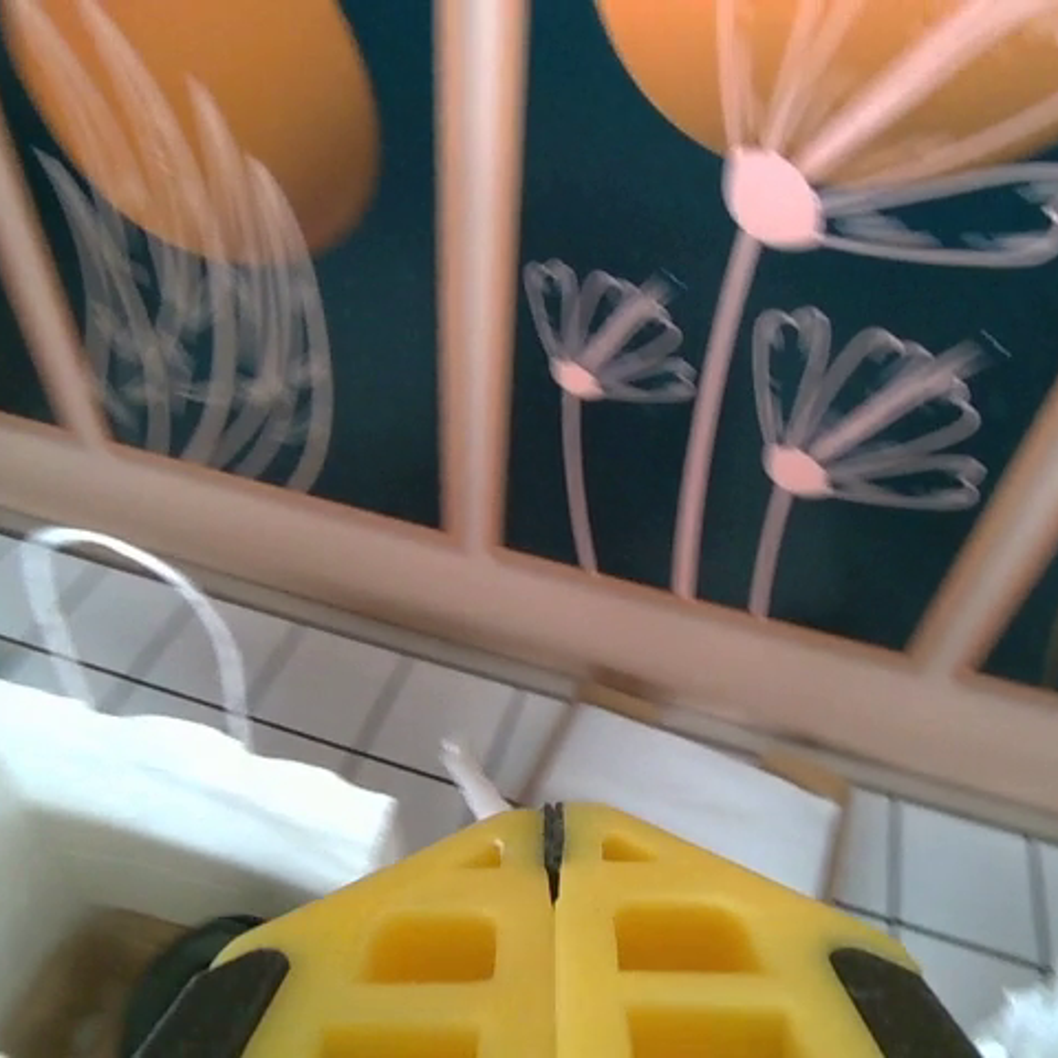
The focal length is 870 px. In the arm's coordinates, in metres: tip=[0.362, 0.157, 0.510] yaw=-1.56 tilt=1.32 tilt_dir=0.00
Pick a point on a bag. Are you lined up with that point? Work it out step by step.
Bag: pixel (71, 794)
Going straight down, the gripper lands: below the image
Offset right in the image ≈ -0.218 m
Offset up in the image ≈ 0.195 m
Image right, in the arm's axes = (cos(yaw), sin(yaw)) = (cos(-1.56), sin(-1.56)) = (0.011, -1.000)
Image up, in the arm's axes = (-sin(yaw), cos(yaw)) = (1.000, 0.011)
Move = offset right · image right + offset up · image up = -0.218 · (0.011, -1.000) + 0.195 · (1.000, 0.011) = (0.193, 0.220) m
Target = tip + move = (0.362, 0.157) + (0.193, 0.220) = (0.555, 0.377) m
Distance to move = √(0.193² + 0.220²) = 0.293 m
Lined up (within 0.02 m)? 0.293 ≥ 0.02, so no
